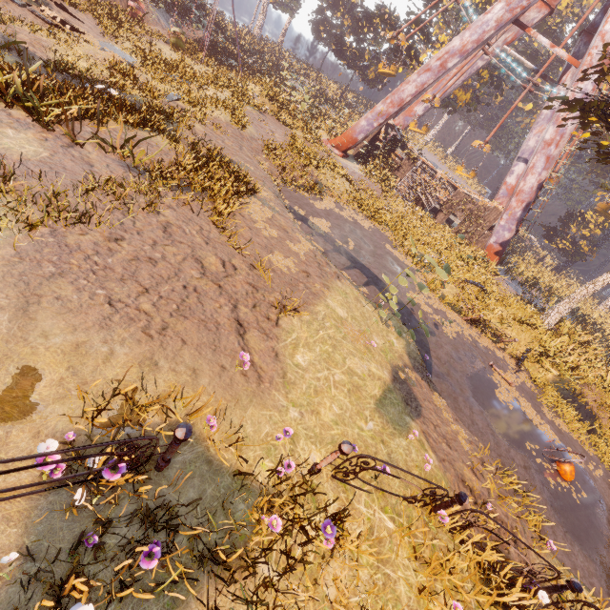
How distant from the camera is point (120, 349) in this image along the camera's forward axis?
414 cm

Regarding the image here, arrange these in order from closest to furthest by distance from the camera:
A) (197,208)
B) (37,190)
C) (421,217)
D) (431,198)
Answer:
(37,190) < (197,208) < (421,217) < (431,198)

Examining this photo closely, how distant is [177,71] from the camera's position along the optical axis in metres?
14.9

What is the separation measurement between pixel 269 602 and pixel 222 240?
6.29m

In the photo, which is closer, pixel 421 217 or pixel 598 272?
pixel 421 217

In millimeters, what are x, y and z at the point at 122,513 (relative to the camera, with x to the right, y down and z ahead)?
(-1683, 1920, 2812)

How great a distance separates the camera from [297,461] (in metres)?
4.32

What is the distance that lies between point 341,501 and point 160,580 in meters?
2.30

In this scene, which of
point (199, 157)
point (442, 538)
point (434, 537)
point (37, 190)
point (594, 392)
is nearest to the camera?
point (434, 537)

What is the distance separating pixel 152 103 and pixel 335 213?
331 inches

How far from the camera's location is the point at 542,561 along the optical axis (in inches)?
233

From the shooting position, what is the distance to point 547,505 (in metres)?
7.63

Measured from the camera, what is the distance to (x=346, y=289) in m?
9.17

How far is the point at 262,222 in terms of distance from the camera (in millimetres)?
8875

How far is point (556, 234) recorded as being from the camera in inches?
1457

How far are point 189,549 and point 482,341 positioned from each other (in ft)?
45.7

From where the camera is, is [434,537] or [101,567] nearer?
[101,567]

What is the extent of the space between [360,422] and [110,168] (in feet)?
24.7

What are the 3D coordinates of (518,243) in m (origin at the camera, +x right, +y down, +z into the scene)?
(31.57, -9.07, 45.00)

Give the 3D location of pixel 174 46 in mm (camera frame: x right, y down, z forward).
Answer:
(-8218, -16346, 19266)

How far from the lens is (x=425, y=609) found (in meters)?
3.44

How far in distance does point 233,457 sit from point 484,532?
5.25m

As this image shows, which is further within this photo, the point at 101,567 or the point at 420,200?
the point at 420,200
